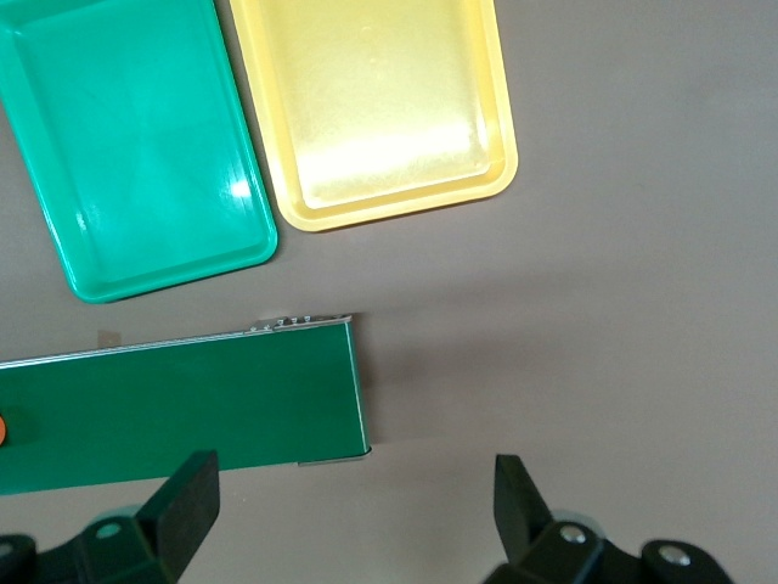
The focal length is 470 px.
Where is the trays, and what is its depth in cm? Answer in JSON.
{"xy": [134, 158], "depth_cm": 53.8}
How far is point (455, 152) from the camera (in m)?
0.528
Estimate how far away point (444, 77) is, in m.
0.514
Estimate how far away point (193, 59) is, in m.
0.518
